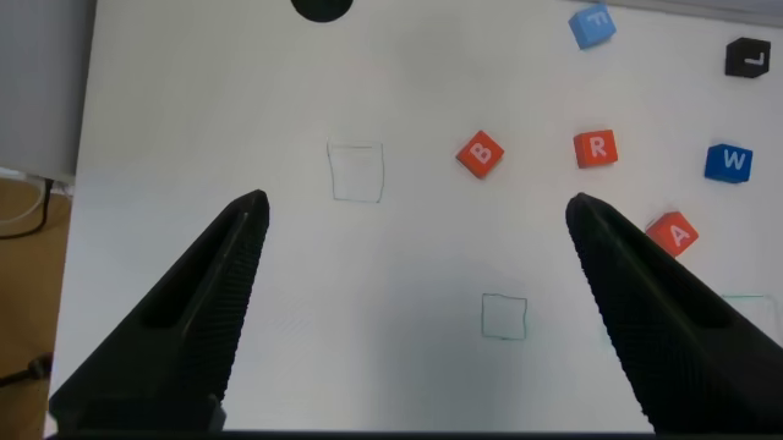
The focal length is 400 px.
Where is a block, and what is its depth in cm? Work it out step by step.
Pixel: (749, 50)
Endpoints: (746, 77), (749, 38)
Apparent size = √((749 - 746)² + (77 - 38)²) = 39 px
Actual size ≈ 3.5 cm
Depth = focal length · actual size / apparent size = 400 · 3.5 / 39 = 35.9 cm
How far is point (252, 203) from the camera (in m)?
0.11
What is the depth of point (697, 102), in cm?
37.3
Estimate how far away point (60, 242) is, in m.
1.04
